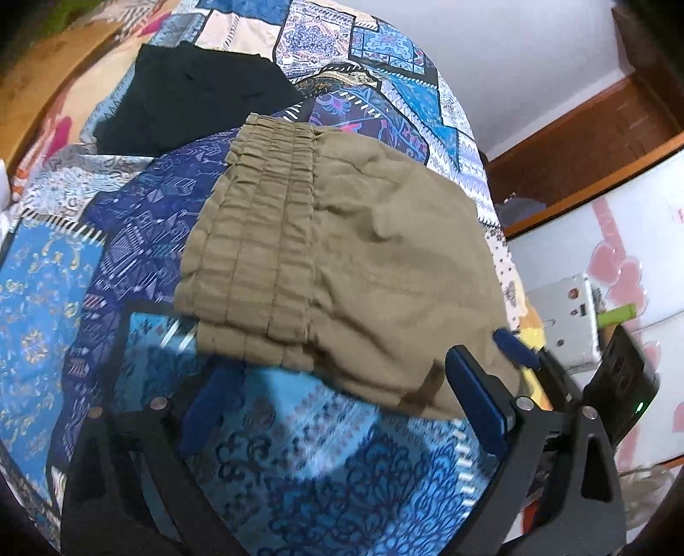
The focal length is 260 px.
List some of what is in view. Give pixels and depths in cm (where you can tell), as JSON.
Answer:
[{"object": "patchwork bedspread", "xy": [63, 273]}, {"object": "khaki pants", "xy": [385, 256], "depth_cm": 14.2}, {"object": "black garment", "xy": [192, 93], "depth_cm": 24.1}, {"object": "gathered waistband", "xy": [260, 240], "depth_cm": 11.5}]

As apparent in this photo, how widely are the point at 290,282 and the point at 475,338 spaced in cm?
12.7

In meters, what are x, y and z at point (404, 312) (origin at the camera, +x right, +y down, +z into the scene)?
(0.031, 0.019, 0.133)

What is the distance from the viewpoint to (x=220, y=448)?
0.266 feet

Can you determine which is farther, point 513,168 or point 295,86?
point 513,168

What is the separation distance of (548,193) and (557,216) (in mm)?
767

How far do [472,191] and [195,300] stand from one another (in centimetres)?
52.2

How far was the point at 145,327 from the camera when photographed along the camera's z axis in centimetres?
9.8

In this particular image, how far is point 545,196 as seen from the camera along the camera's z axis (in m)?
1.58

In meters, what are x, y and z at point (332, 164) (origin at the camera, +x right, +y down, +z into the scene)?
(-0.008, -0.073, 0.162)

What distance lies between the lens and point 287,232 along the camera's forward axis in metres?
0.12

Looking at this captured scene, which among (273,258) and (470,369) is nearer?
(470,369)

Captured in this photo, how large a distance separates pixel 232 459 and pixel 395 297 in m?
0.11

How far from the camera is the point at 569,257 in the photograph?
100.5cm

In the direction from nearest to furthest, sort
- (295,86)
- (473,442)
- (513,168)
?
(473,442)
(295,86)
(513,168)

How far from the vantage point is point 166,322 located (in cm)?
10.3

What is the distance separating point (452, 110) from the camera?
512 millimetres

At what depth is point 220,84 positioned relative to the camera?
0.27m
